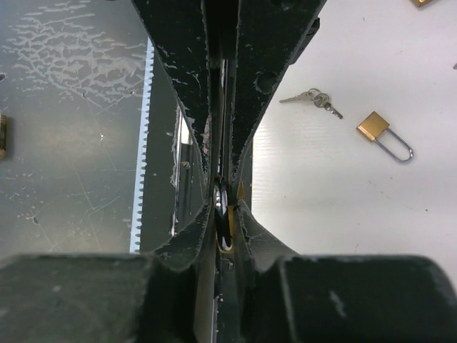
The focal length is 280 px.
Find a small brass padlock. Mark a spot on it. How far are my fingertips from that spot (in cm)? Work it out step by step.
Where the fingertips would meet: at (224, 204), depth ≈ 14.9 cm
Small brass padlock: at (375, 124), depth ≈ 34.1 cm
Forward = object depth − fingertip depth = 34.1 − 14.9 = 19.2 cm
Right of the fingertips ≈ 18.2 cm
Down from the fingertips ≈ -7.5 cm
Straight-line distance = √(forward² + right² + down²) = √(19.2² + 18.2² + (-7.5)²) = 27.5 cm
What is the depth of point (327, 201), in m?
0.352
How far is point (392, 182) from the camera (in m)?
0.339
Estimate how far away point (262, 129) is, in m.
0.384
